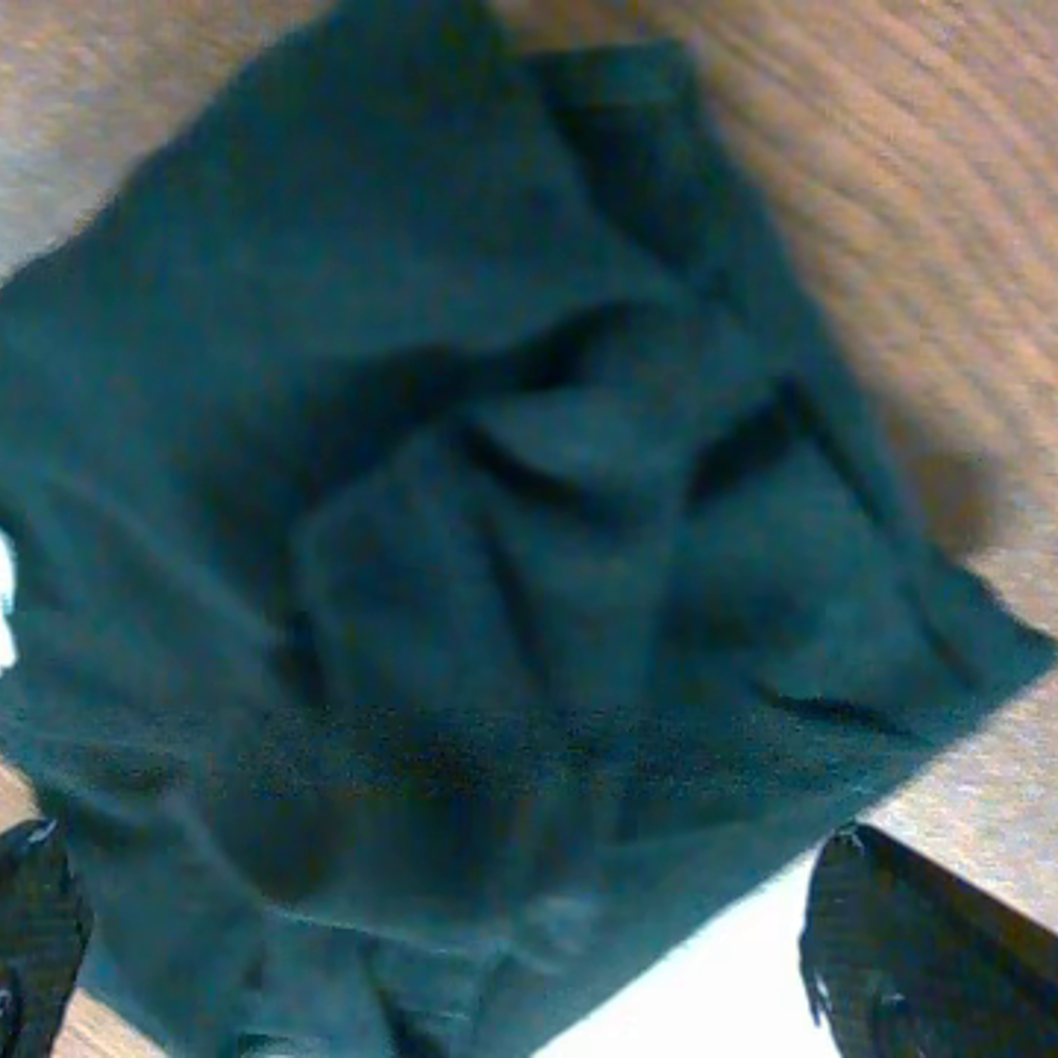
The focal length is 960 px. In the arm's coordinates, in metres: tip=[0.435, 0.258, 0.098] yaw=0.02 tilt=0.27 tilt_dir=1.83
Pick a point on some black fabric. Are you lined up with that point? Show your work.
Black fabric: at (498, 621)
Going straight down, the gripper lands at: (463, 699)
Gap right in the picture: about 0.004 m
Gap up in the picture: about 0.013 m
Picture right, in the arm's axes = (cos(yaw), sin(yaw)) = (cos(0.02), sin(0.02)) = (1.000, 0.020)
Picture up, in the arm's axes = (-sin(yaw), cos(yaw)) = (-0.020, 1.000)
Move = gap right * picture right + gap up * picture up = 0.004 * (1.000, 0.020) + 0.013 * (-0.020, 1.000) = (0.004, 0.013) m
New position = tip + move = (0.435, 0.258) + (0.004, 0.013) = (0.439, 0.271) m
Distance to move = sqrt(0.004^2 + 0.013^2) = 0.014 m
Lined up (within 0.02 m)? 0.014 < 0.02, so yes
